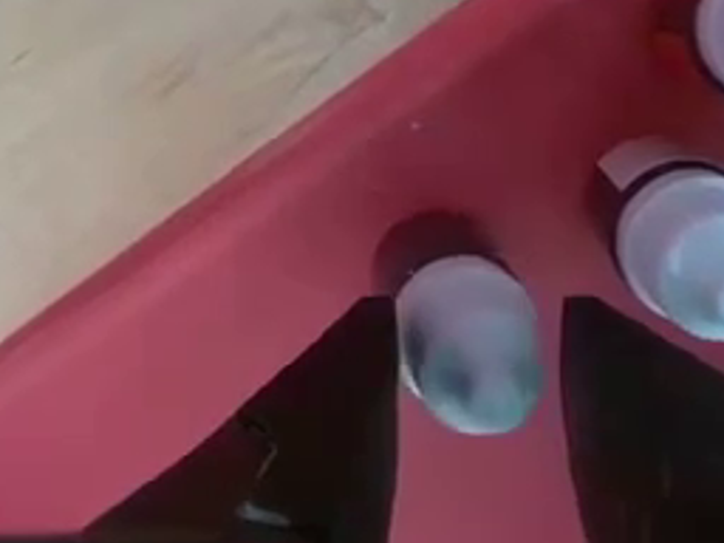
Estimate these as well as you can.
**Question:** The spot at (377, 354) is how far from the camera?
A: 9.0 cm
B: 18.0 cm
**Answer:** A

**Question:** How far off is the spot at (335, 490) from the spot at (94, 168)?
A: 9.2 cm
B: 17.3 cm
**Answer:** A

**Question:** Find the depth of the spot at (411, 470).
A: 7.4 cm
B: 15.3 cm
C: 3.6 cm
**Answer:** B

**Question:** Please report the distance between the lens and the spot at (151, 247).
A: 6.9 cm
B: 3.3 cm
C: 14.6 cm
D: 1.6 cm
**Answer:** C

**Question:** Can you tell how far the spot at (94, 168) is from the camera?
A: 7.8 cm
B: 14.3 cm
**Answer:** B

**Question:** Find the distance between the spot at (335, 490) and the camera.
A: 10.7 cm
B: 6.5 cm
C: 29.1 cm
D: 17.7 cm
**Answer:** B

